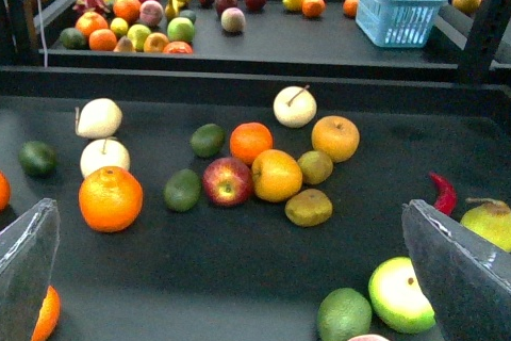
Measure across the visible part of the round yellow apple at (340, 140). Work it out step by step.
True span ≈ 9.1 cm
Endpoints: (315, 124), (356, 150)
Apparent span = √((356 − 315)² + (150 − 124)²) = 49 px
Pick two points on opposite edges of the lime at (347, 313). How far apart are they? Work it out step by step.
True span ≈ 7.5 cm
Endpoints: (317, 333), (368, 300)
Apparent span = √((368 − 317)² + (333 − 300)²) = 61 px
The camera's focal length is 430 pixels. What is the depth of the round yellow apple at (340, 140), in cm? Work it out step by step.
Distance from the camera = focal length × true span / apparent span = 430 × 9.1 / 49 = 79.9 cm
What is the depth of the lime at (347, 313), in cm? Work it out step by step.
Distance from the camera = focal length × true span / apparent span = 430 × 7.5 / 61 = 52.9 cm
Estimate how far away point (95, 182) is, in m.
0.637
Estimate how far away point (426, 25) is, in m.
1.510
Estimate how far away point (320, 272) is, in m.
0.598
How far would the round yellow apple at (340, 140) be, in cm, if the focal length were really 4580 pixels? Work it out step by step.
Distance from the camera = focal length × true span / apparent span = 4580 × 9.1 / 49 = 850.6 cm
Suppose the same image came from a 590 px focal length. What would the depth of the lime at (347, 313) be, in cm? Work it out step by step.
Distance from the camera = focal length × true span / apparent span = 590 × 7.5 / 61 = 72.5 cm
